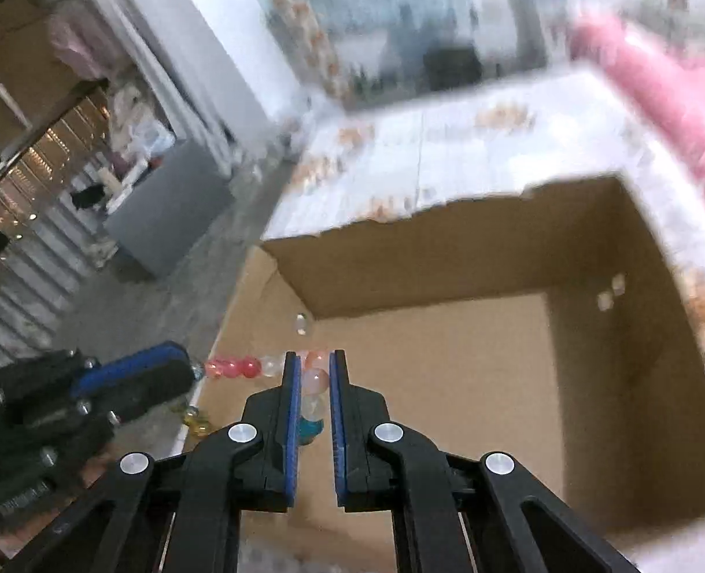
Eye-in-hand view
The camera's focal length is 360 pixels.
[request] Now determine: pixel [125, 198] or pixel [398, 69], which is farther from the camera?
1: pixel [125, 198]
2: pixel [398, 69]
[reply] 2
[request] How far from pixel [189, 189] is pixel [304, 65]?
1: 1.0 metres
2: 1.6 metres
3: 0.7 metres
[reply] 1
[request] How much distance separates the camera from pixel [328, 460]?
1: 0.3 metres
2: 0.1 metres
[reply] 1
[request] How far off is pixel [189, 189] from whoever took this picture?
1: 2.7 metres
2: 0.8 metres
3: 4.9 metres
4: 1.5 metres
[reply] 4
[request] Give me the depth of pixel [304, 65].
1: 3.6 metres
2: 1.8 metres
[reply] 2
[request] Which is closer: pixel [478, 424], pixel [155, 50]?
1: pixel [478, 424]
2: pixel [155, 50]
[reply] 1
